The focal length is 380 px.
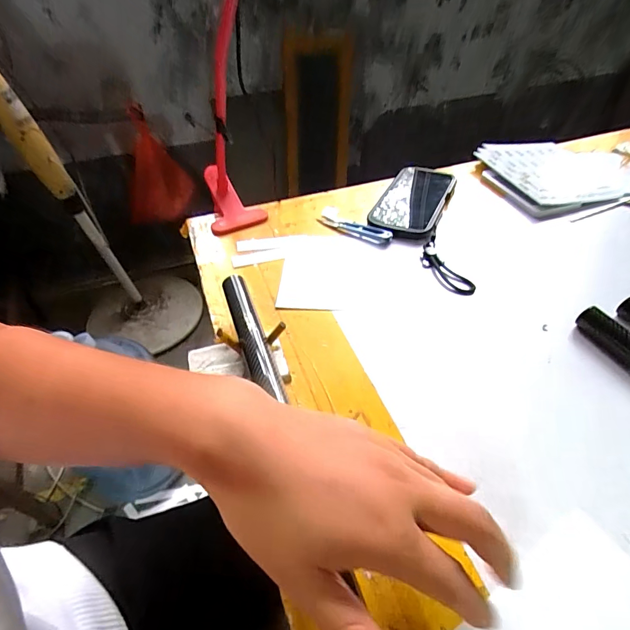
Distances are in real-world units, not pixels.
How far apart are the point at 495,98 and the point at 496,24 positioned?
0.290 meters

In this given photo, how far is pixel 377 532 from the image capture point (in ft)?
0.510

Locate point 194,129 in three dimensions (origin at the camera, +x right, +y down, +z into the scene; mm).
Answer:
(-417, -638, 1342)

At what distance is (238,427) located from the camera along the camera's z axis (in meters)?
0.170

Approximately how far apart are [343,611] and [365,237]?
15.27 inches

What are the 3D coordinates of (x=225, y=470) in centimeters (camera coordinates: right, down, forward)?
(-3.8, 6.6, 16.2)

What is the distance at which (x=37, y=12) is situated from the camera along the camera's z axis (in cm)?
104.3

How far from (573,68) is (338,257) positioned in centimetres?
179.8

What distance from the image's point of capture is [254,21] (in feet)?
4.907

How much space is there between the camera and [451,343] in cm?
42.8

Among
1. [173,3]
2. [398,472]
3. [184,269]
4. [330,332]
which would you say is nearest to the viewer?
[398,472]

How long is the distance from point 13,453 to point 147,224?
1.391 meters

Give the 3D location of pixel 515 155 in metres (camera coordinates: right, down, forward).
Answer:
(0.314, -0.249, 0.598)

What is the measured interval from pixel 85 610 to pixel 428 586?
30.3 centimetres

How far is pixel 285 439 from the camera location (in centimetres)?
17.2

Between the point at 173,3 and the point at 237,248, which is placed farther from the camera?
the point at 173,3

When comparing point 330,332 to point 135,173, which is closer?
point 330,332

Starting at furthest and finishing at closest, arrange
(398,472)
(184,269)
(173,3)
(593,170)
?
(184,269)
(173,3)
(593,170)
(398,472)

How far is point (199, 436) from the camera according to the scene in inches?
6.57

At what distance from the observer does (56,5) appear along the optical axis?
3.451 ft

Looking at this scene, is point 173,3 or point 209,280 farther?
point 173,3

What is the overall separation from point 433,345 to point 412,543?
0.991 ft

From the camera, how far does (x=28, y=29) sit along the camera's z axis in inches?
41.26
